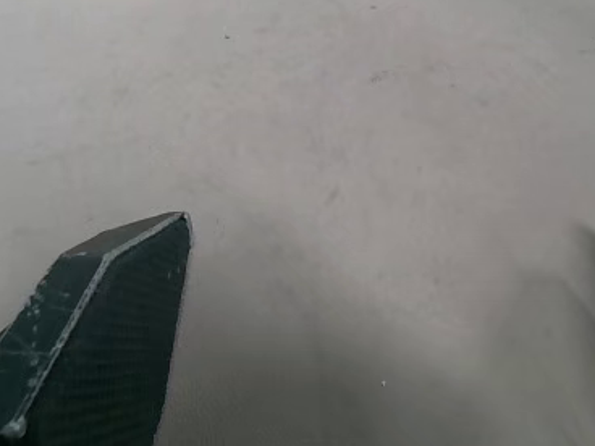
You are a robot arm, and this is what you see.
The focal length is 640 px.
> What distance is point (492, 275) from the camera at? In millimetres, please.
The distance between the lens and point (492, 275) is 107 mm.
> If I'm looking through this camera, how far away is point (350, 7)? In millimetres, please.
The range from the camera to point (350, 7) is 157 mm.
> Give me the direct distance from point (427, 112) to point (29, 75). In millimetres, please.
In the real scene, point (427, 112) and point (29, 75) are separated by 86 mm, point to point.
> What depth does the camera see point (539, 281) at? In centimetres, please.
Point (539, 281) sits 10.6 cm from the camera.
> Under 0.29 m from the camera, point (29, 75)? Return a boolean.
True
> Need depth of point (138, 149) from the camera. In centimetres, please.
The z-distance from the camera to point (138, 149) is 12.7 cm.
